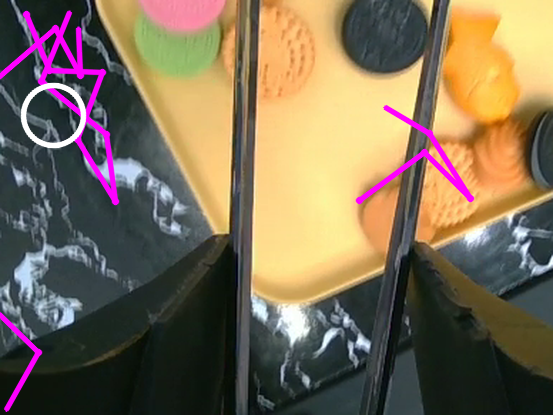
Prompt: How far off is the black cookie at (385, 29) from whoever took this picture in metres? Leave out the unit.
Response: 0.278

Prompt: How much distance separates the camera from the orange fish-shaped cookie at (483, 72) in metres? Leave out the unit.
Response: 0.280

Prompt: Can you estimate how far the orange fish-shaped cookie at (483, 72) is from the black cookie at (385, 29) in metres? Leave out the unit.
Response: 0.057

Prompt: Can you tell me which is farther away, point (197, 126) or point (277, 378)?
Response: point (277, 378)

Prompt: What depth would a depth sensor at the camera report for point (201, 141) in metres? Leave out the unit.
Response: 0.310

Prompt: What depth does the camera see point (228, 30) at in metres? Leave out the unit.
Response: 0.284

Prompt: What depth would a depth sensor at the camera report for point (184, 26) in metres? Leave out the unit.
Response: 0.272

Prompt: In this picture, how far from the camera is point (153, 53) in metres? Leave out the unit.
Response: 0.288

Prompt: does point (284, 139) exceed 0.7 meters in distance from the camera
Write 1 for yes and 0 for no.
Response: 0

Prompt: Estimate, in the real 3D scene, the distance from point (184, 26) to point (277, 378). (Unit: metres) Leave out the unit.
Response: 0.218

